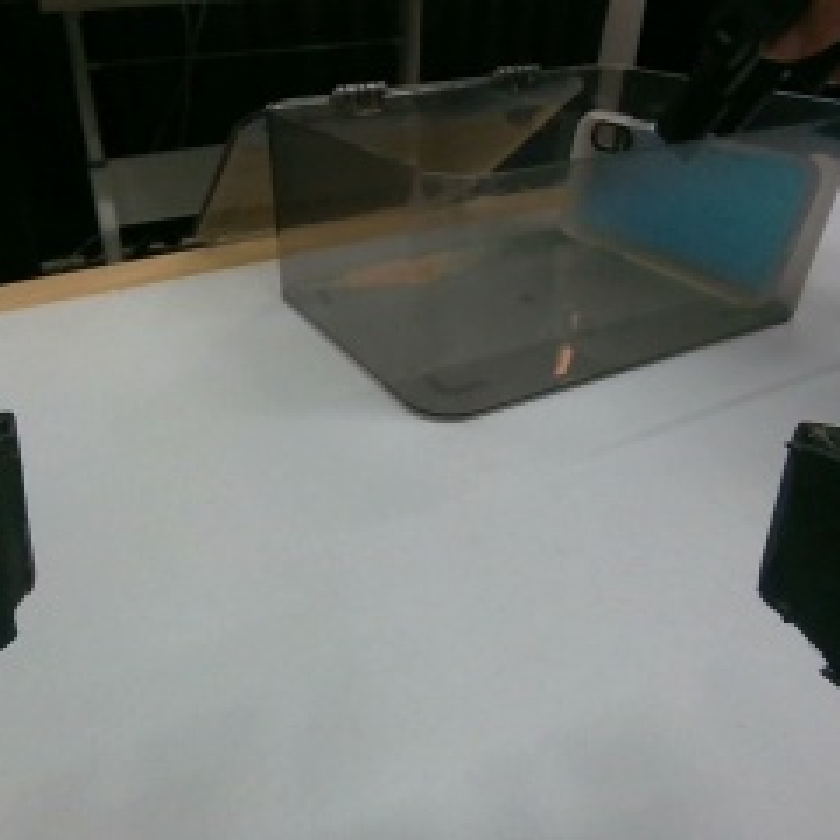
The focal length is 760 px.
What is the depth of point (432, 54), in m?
1.846
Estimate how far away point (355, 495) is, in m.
0.269
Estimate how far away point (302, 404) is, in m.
0.322
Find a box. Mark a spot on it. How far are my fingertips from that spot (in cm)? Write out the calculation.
Where the fingertips would meet: at (390, 471), depth: about 11.4 cm
Box: at (523, 250), depth: about 27.7 cm
Ahead = object depth - fingertip depth = 27.7 - 11.4 = 16.3 cm
Right of the fingertips: about 6.2 cm
Down from the fingertips: about -7.0 cm
Straight-line distance = sqrt(ahead^2 + right^2 + down^2) = sqrt(16.3^2 + 6.2^2 + (-7.0)^2) = 18.8 cm
